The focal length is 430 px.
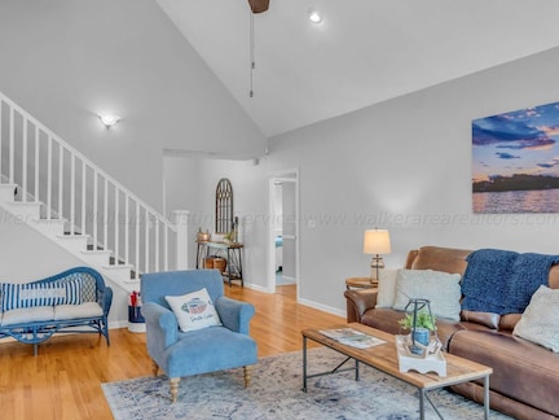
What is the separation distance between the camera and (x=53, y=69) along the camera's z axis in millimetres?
5245

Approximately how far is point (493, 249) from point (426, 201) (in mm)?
923

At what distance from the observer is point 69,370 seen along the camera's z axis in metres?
3.44

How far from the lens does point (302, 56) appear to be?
17.0 ft

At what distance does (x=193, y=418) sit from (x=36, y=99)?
14.6ft

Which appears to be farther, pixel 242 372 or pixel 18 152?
pixel 18 152

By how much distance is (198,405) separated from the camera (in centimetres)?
287

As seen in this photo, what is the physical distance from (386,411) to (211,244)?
6.06 m

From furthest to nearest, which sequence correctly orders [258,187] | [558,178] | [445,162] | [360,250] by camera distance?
[258,187] > [360,250] > [445,162] > [558,178]

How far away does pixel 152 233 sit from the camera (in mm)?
5880

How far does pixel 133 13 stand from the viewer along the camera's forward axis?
223 inches

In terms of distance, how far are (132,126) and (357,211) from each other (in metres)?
3.22

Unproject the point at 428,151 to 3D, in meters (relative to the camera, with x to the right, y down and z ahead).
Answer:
(1.52, -0.60, 4.68)

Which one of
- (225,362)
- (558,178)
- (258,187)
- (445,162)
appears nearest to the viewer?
(225,362)

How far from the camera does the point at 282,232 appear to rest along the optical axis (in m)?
8.95

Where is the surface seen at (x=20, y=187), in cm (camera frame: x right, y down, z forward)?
(-316, -28, 495)

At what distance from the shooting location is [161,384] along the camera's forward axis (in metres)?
3.18

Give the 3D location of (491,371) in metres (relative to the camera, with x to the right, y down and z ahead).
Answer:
(1.15, 0.89, 2.50)

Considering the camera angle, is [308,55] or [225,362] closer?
[225,362]

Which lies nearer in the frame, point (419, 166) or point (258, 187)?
point (419, 166)

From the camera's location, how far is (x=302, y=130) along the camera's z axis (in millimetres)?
6401

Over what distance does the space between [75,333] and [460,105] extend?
4506 mm

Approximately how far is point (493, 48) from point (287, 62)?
2.30 metres
